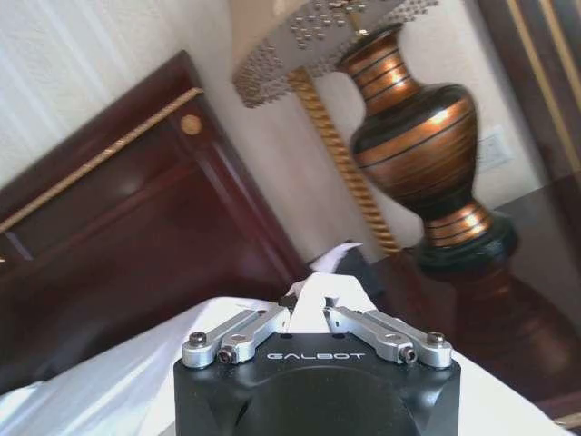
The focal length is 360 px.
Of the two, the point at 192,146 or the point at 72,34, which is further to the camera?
the point at 72,34

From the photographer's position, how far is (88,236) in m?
1.06

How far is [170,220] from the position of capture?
1020mm

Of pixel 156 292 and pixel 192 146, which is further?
pixel 156 292

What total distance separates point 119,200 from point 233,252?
360mm

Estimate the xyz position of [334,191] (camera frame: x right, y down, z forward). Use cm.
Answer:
(15.0, -8.8, 110.0)

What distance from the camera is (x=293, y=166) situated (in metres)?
1.09

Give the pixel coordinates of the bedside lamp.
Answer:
[417, 136]

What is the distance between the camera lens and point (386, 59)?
0.67m

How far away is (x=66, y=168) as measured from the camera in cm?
100.7

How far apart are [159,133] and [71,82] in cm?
44.5

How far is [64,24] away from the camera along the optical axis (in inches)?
42.81

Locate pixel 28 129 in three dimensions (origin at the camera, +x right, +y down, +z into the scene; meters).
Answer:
(-0.869, -0.305, 1.189)

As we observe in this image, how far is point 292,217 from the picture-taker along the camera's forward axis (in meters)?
1.14

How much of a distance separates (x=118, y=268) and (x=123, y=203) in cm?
21.5

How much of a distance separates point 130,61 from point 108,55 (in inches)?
2.98

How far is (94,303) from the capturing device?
3.697ft
